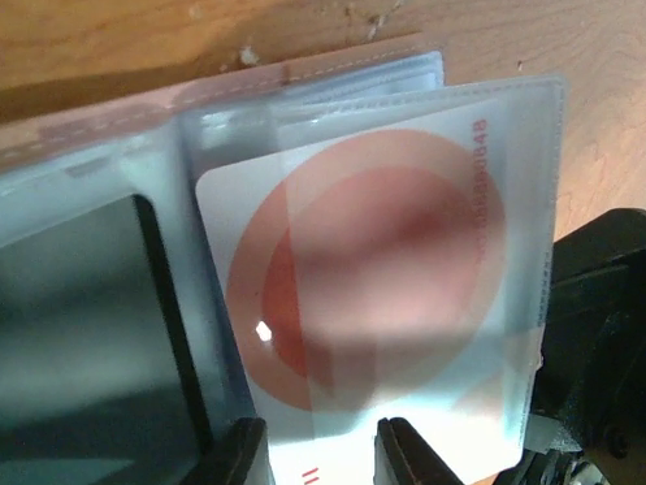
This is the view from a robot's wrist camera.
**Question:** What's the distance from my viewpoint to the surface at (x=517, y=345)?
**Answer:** 10.9 cm

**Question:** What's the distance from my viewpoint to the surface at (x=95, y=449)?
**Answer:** 7.4 cm

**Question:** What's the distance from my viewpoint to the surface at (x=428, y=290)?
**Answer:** 9.4 cm

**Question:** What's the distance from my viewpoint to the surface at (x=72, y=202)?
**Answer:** 6.3 cm

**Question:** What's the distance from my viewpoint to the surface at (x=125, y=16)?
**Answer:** 6.8 cm

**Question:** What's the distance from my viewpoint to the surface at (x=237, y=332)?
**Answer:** 8.2 cm

